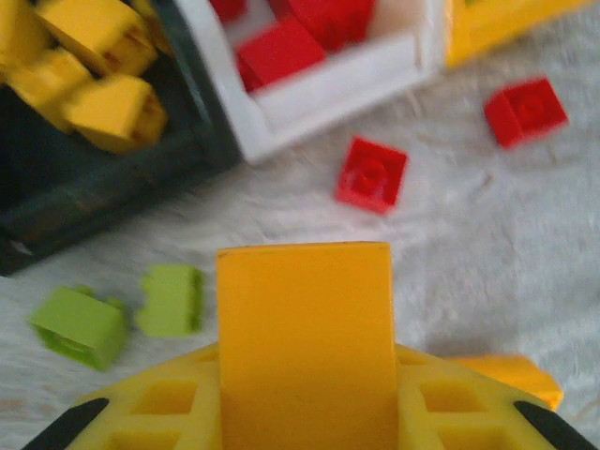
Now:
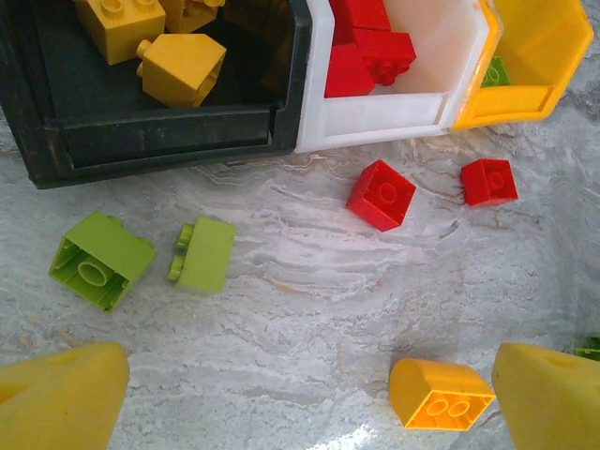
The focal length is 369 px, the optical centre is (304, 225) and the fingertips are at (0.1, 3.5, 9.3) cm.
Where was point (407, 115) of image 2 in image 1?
[373, 73]
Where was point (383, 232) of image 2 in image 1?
[385, 216]
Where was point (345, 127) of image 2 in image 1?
[294, 115]
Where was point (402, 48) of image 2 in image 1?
out of view
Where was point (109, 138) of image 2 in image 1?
[46, 219]
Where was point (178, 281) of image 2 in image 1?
[146, 334]
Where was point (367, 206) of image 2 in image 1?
[350, 195]
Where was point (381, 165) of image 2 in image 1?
[356, 142]
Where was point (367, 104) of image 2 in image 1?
[312, 81]
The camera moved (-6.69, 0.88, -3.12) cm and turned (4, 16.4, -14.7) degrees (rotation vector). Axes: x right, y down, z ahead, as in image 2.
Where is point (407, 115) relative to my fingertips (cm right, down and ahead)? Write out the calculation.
Match in image 1: (373, 73)
Lens distortion: small
Corrected for the turn = (373, 73) rotated by (-4, -16.4, 14.7) degrees = (299, 114)
Shift in x = 299 - 407 = -108 px
Pixels from centre = 299 - 304 = -5 px
Depth = (focal length · move right - pixels from centre · move ahead) / shift = (369 · (-6.69) - (-5) · (-3.12)) / (-108) = (-2468.61 - 15.6) / (-108) = -2484.21 / (-108) = 23.0 cm
Right of the camera = (x - centre x) · depth / focal length = (407 - 304) · 23.0 / 369 = 6.4 cm
Down from the camera = (y - centre y) · depth / focal length = (115 - 225) · 23.0 / 369 = -6.9 cm
Offset = (right, down, depth) - fingertips = (6.4, -6.9, 23.0) - (0.1, 3.5, 9.3) = (6.3, -10.4, 13.7) cm
Would the fingertips close on that exact spot? no
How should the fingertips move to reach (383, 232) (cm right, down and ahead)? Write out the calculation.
Match in image 1: (385, 216)
Lens distortion: small
Corrected for the turn = (385, 216) rotated by (-4, -16.4, 14.7) degrees = (276, 249)
Shift in x = 276 - 383 = -107 px
Pixels from centre = 276 - 304 = -28 px
Depth = (focal length · move right - pixels from centre · move ahead) / shift = (369 · (-6.69) - (-28) · (-3.12)) / (-107) = (-2468.61 - 87.36) / (-107) = -2555.97 / (-107) = 23.9 cm
Right of the camera = (x - centre x) · depth / focal length = (383 - 304) · 23.9 / 369 = 5.1 cm
Down from the camera = (y - centre y) · depth / focal length = (232 - 225) · 23.9 / 369 = 0.5 cm
Offset = (right, down, depth) - fingertips = (5.1, 0.5, 23.9) - (0.1, 3.5, 9.3) = (5.0, -3.0, 14.6) cm
Would the fingertips close on that exact spot? no
